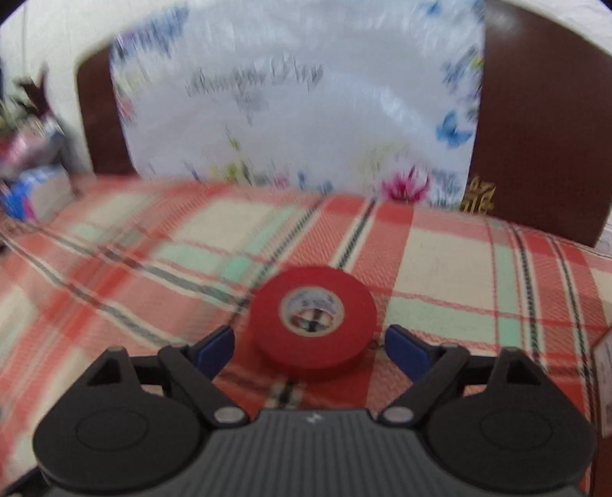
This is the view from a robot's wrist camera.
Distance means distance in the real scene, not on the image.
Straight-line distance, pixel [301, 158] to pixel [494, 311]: 217 millimeters.
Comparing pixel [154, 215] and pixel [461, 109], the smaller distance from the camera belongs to pixel [461, 109].
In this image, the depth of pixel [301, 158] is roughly 273 millimeters.
